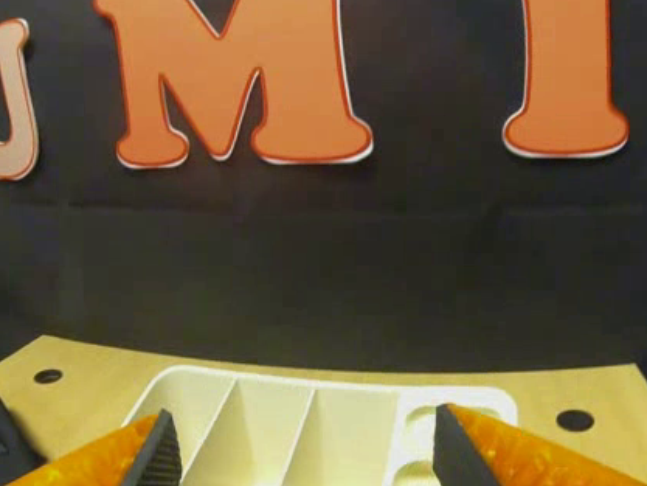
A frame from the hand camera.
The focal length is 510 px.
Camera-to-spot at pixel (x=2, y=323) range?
90.9 centimeters.
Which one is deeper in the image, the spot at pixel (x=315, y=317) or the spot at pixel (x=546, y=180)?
The spot at pixel (x=315, y=317).
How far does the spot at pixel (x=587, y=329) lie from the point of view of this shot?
61.6 centimeters.
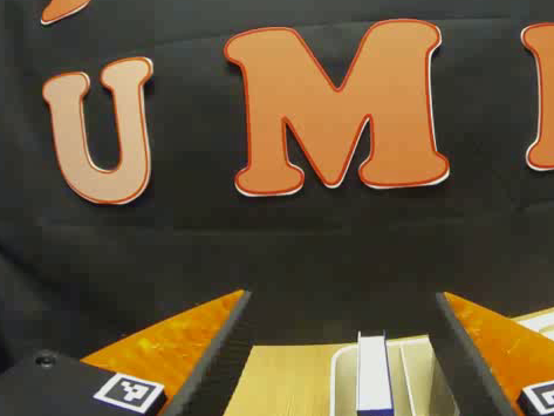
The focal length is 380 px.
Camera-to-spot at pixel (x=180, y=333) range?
12.1 centimeters.
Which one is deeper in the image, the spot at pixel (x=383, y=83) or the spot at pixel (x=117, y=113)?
The spot at pixel (x=117, y=113).
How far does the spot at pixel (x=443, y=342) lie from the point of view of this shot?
12.5 centimeters.
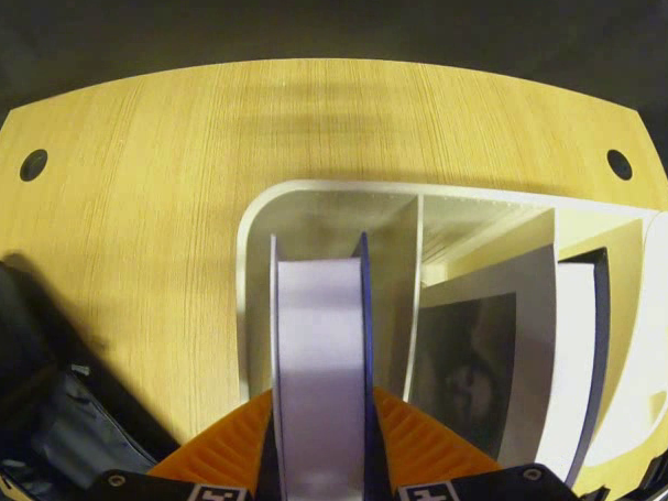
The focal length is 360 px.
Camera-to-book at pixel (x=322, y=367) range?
12.2 centimeters.
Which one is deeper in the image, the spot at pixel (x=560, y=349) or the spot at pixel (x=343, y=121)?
The spot at pixel (x=343, y=121).
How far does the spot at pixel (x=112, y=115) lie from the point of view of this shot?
36.3 centimeters.
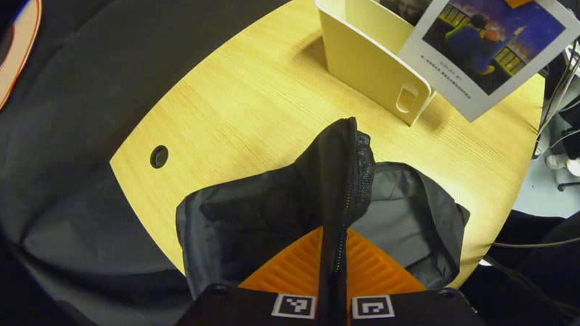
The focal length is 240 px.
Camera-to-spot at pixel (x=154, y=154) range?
48.0 centimeters.
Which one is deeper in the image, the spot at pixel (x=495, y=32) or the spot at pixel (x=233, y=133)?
The spot at pixel (x=233, y=133).
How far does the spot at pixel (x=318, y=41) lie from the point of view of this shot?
47.2 centimeters.
